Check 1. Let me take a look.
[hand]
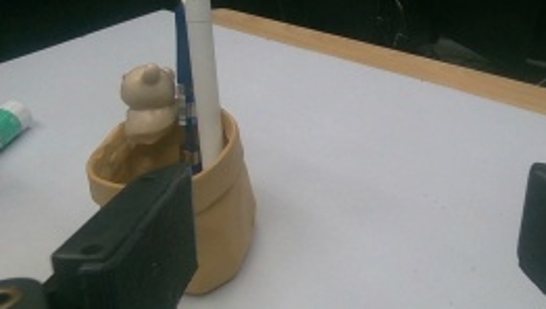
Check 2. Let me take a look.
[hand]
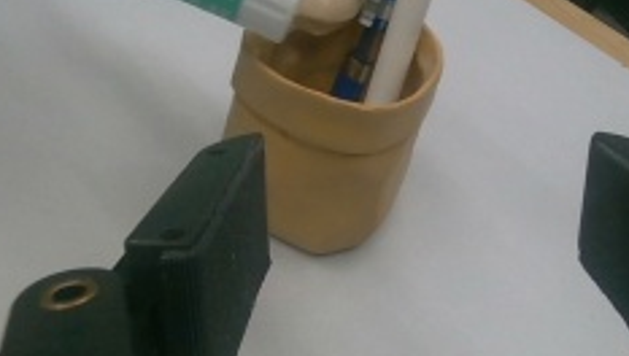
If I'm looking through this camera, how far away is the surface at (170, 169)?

248mm

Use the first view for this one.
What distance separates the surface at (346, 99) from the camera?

412mm

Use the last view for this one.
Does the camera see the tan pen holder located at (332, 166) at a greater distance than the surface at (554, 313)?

no

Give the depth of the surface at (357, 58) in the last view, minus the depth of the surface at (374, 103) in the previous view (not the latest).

-176mm

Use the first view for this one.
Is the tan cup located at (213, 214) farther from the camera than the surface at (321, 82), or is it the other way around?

the surface at (321, 82)

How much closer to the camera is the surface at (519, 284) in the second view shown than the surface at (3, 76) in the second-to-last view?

252mm

